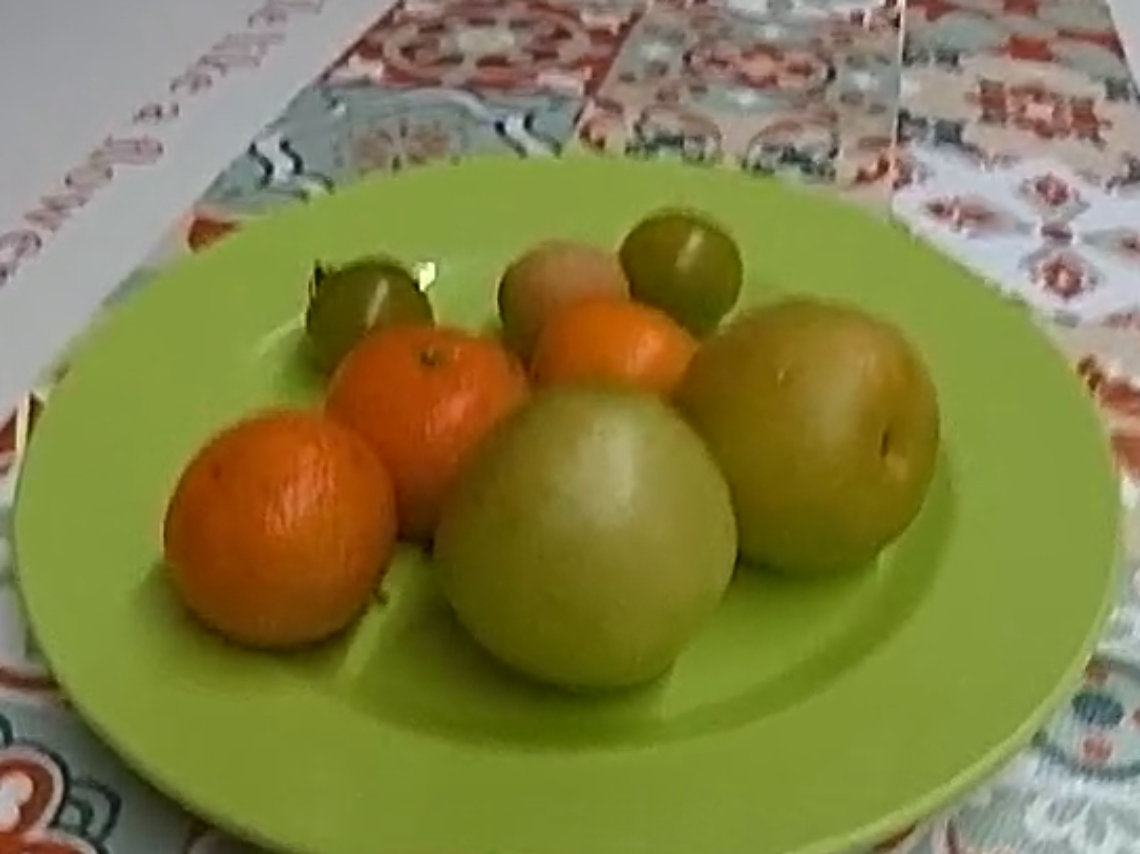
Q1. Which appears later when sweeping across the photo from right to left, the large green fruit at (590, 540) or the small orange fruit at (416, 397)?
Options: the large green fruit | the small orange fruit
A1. the small orange fruit

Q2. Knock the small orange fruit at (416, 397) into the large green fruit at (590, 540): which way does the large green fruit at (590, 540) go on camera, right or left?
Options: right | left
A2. right

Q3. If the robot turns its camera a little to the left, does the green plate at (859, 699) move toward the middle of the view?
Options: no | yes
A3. no

